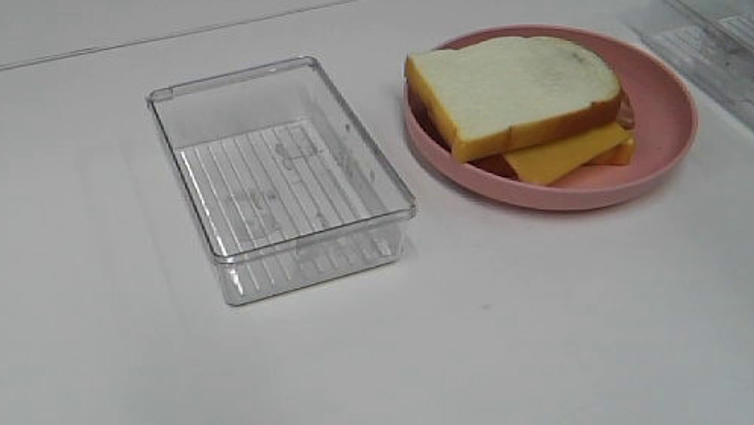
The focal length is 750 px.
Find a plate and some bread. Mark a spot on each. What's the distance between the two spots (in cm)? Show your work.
Plate: at (662, 103), depth ≈ 57.0 cm
Bread: at (504, 93), depth ≈ 53.2 cm
Difference across the image ≈ 13.0 cm
Depth difference = 57.0 − 53.2 = 3.8 cm
Straight-line distance = √(difference across the image² + depth difference²) = √(13.0² + 3.8²) = 13.5 cm
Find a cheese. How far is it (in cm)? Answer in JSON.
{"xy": [540, 164], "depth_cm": 52.6}
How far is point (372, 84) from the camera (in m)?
0.636
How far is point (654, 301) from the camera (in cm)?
46.7
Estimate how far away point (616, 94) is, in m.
0.525
